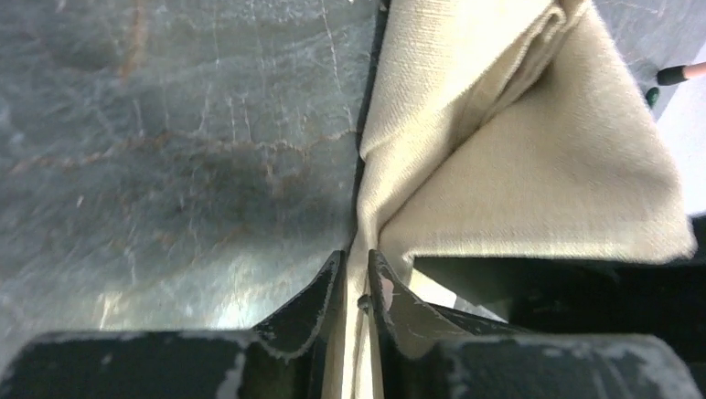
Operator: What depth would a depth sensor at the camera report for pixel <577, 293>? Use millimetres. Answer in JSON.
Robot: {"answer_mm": 153}
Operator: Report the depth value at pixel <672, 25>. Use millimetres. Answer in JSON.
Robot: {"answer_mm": 380}
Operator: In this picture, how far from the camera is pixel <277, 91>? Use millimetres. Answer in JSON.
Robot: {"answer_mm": 108}
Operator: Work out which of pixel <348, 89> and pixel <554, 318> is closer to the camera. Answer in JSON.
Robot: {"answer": "pixel <348, 89>"}
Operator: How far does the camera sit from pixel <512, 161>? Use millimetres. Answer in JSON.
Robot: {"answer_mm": 144}
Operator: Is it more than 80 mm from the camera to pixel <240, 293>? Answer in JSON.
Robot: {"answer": true}
